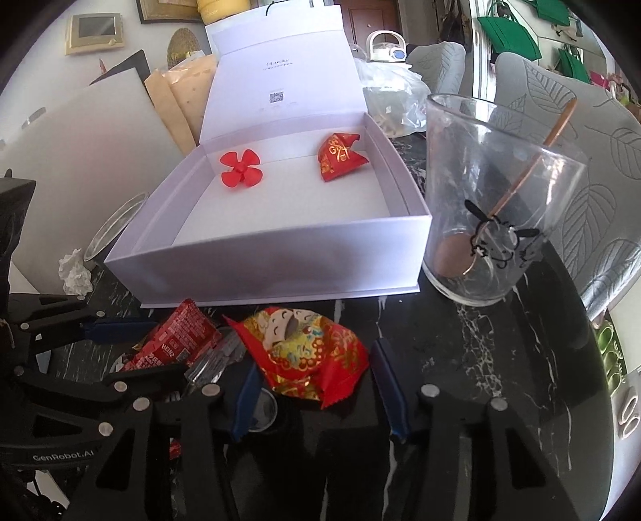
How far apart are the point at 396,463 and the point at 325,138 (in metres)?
0.322

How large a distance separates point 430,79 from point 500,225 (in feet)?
1.962

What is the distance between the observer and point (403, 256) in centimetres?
12.7

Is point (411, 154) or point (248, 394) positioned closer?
point (248, 394)

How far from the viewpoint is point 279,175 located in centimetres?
26.9

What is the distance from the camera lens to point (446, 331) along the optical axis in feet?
0.425

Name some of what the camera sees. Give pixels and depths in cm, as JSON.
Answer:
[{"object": "open white box", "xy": [281, 261], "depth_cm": 13.1}, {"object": "ketchup sachet", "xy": [176, 341], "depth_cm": 13.2}, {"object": "red candy packet", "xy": [339, 156], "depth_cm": 23.6}, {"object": "red propeller", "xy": [240, 168], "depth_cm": 25.3}, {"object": "red-and-gold snack bag", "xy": [305, 353], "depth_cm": 10.0}, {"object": "spoon", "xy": [493, 209], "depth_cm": 7.8}]

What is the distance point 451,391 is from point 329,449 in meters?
0.070

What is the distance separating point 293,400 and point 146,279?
130 millimetres

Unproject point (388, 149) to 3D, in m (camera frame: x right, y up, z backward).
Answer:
(0.056, 0.104, -0.175)

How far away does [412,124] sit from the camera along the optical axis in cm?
28.6

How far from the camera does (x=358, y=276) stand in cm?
14.0

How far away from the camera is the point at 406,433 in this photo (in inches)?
2.38

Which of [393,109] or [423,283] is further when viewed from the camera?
[393,109]

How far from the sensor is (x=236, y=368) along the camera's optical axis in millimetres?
91

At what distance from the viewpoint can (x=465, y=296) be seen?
128 mm

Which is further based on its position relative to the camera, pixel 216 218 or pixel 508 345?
pixel 216 218

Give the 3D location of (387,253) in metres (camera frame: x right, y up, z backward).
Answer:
(0.036, 0.012, -0.126)
